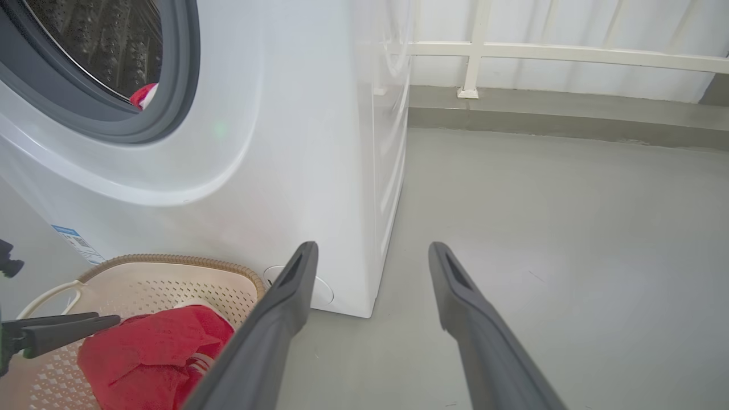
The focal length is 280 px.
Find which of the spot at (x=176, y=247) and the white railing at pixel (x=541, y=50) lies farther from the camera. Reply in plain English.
Of the spot at (x=176, y=247) and the white railing at pixel (x=541, y=50), the camera is farther from the white railing at pixel (x=541, y=50).
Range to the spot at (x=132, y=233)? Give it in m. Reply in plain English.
In this image, the depth of the spot at (x=132, y=233) is roughly 0.423 metres.
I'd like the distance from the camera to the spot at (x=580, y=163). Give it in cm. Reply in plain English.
Measured from the camera, the spot at (x=580, y=163) is 80.0 centimetres away.
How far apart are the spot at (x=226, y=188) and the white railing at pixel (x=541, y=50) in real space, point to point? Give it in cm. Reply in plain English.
The direct distance between the spot at (x=226, y=188) and the white railing at pixel (x=541, y=50) works out to 108.3 centimetres.
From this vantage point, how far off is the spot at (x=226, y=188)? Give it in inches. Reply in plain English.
The z-distance from the camera to the spot at (x=226, y=188) is 12.2 inches.
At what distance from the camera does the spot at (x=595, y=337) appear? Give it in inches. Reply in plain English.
The spot at (x=595, y=337) lies at roughly 16.9 inches from the camera.
